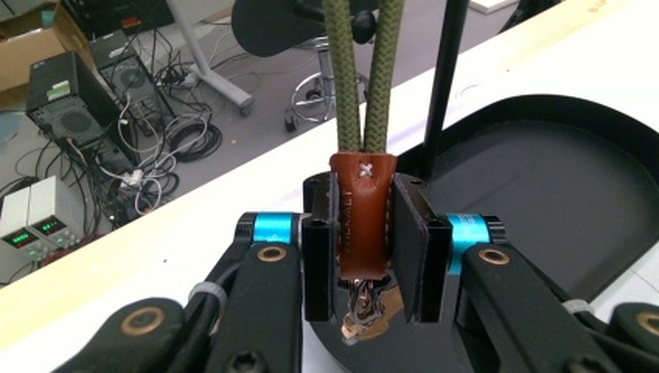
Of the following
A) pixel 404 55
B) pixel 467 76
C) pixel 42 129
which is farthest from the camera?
pixel 404 55

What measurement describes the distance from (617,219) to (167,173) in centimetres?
143.0

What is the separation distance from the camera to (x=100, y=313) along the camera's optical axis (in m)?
0.257

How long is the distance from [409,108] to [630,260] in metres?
0.233

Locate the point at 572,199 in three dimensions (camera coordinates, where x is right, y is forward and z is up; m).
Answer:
(0.189, 0.260, -0.010)

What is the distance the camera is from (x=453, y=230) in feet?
0.239

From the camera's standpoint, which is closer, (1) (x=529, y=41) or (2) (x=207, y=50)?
(1) (x=529, y=41)

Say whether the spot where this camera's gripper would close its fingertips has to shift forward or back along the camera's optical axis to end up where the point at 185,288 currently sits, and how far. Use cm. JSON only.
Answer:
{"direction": "forward", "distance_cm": 14.6}

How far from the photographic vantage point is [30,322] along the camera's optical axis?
27.6 centimetres

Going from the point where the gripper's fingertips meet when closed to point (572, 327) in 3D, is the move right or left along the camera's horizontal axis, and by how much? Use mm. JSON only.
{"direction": "right", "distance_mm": 27}

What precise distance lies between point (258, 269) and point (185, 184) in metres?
1.373

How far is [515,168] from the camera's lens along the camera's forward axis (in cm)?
28.8

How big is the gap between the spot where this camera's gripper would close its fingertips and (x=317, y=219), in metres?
0.043

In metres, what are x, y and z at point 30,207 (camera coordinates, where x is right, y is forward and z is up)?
(-1.017, 1.137, -0.071)

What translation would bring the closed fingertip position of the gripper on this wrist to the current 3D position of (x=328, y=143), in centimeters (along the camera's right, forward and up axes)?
(-1.1, 25.2, 5.4)

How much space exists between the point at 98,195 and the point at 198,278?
130.7 cm

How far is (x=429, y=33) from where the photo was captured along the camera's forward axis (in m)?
1.771

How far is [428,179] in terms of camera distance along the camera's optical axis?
0.292 meters

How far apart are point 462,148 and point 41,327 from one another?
375 mm

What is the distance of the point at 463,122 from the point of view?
0.295 meters

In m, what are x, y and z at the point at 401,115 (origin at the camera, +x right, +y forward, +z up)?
(0.079, 0.368, 0.077)

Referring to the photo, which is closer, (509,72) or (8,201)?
(509,72)

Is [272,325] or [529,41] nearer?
[272,325]

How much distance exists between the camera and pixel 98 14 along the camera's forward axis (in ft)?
6.853

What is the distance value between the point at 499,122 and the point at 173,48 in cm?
214.9

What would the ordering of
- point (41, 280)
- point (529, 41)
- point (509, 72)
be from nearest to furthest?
point (41, 280)
point (509, 72)
point (529, 41)

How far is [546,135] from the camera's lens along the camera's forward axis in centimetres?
30.5
